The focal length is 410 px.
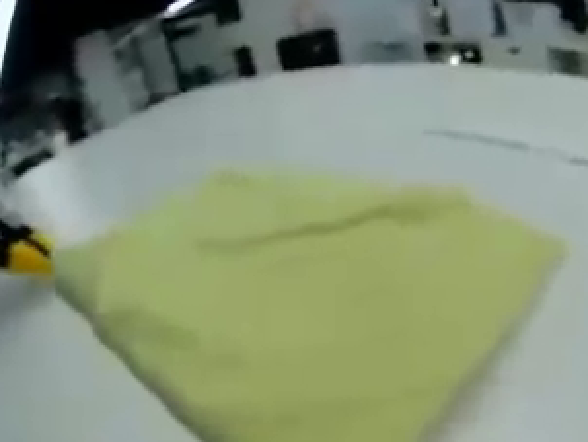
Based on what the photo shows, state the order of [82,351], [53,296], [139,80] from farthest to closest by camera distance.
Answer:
[139,80] → [53,296] → [82,351]

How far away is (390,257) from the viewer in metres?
0.235

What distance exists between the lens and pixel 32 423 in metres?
0.184

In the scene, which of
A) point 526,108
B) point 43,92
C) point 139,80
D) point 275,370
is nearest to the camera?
point 275,370

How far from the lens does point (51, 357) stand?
239mm

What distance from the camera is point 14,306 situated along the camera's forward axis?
0.332m

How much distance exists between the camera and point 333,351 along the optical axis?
0.175 m

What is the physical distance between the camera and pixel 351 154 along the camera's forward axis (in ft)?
1.435

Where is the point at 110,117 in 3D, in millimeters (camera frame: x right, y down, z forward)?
(-2574, -1580, 5285)

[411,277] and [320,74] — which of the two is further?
[320,74]

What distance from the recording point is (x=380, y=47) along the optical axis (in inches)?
108.95

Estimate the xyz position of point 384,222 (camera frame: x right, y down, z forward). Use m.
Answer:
(0.061, 0.000, 0.274)

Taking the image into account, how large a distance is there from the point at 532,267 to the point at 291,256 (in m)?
0.149

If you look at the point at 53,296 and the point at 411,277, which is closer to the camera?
the point at 411,277

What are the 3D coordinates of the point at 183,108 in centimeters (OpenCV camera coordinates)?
(-35.9, -38.5, 128.6)

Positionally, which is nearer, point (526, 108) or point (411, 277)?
point (411, 277)

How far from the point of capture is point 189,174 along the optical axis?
0.525m

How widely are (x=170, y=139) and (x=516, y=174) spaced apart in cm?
68.5

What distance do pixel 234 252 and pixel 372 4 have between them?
303.8 cm

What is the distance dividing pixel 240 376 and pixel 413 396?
0.079 m

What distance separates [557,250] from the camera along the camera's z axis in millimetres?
215

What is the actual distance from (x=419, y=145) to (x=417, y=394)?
0.333 metres

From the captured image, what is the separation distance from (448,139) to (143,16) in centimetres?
604.8
